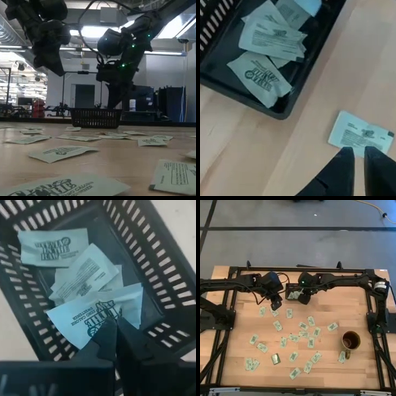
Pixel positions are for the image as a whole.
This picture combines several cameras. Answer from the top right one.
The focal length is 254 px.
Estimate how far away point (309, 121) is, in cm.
24.6
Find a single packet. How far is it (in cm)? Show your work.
Position in the image: (362, 133)
Edge pixels: (333, 126), (388, 149)
Span in the image = sqrt((388 - 333)^2 + (149 - 126)^2) = 60 px
Real span: about 6.0 cm
Distance = focal length * real span / span in the image = 254 * 6.0 / 60 = 25.4 cm
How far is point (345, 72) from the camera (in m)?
0.263
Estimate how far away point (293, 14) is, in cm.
25.8
